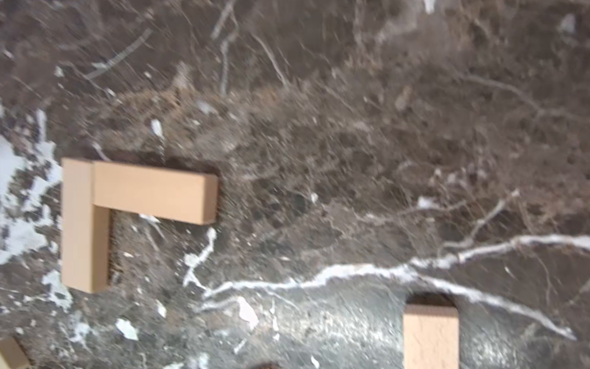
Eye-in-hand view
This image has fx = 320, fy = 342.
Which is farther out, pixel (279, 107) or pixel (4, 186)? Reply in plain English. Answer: Pixel (4, 186) is farther.
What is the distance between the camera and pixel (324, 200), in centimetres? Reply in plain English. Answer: About 19.8 centimeters from the camera.
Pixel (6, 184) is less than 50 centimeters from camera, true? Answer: yes
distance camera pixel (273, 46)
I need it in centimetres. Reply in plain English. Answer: Looks like 20.7 centimeters.
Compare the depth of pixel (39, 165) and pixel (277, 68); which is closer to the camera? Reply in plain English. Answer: Pixel (277, 68).
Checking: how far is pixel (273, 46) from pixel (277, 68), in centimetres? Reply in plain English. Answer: Just about 1.2 centimeters.
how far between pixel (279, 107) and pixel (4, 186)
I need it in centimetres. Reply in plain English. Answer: Looks like 25.8 centimeters.
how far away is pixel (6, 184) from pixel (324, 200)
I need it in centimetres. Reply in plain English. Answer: Around 27.8 centimeters, point to point.
